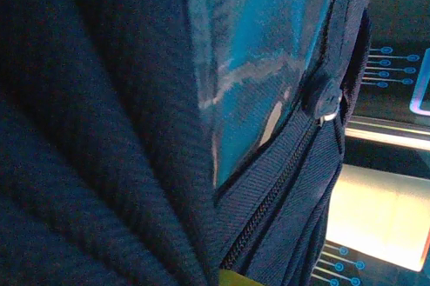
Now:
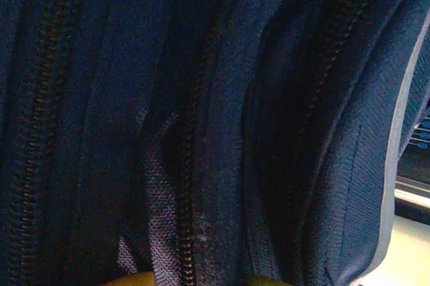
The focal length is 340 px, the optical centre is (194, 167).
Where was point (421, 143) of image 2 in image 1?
[381, 82]
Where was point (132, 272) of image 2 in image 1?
on the gripper
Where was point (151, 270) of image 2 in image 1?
on the gripper
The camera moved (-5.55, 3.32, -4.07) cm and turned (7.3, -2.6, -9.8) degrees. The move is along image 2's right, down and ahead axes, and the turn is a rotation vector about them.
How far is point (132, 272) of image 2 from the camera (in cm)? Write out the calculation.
Same point in image 1: it moves with the camera, so can't triangulate
Estimated depth: about 9.4 cm
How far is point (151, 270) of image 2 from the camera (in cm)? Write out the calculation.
Same point in image 1: it moves with the camera, so can't triangulate
Estimated depth: about 9.0 cm
